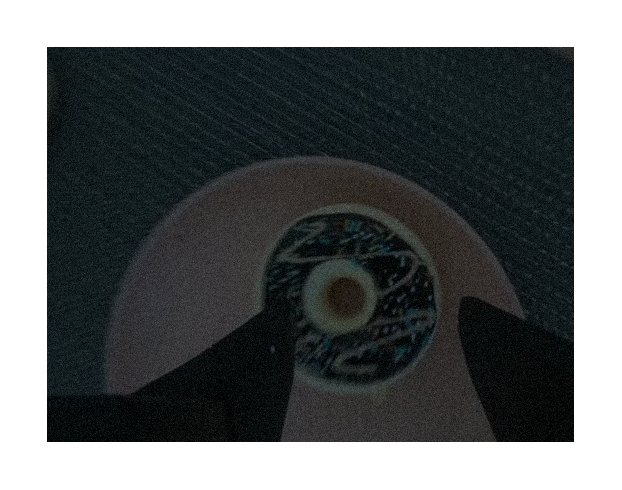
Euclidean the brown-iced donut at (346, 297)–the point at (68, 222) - 176 millimetres
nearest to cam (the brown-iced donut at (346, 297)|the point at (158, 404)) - The point at (158, 404)
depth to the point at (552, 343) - 73 millimetres
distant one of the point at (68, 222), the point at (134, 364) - The point at (68, 222)
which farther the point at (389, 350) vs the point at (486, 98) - The point at (486, 98)
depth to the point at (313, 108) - 205 millimetres
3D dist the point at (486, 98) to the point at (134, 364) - 217 millimetres
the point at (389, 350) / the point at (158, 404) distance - 127 millimetres
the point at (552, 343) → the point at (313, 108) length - 166 millimetres
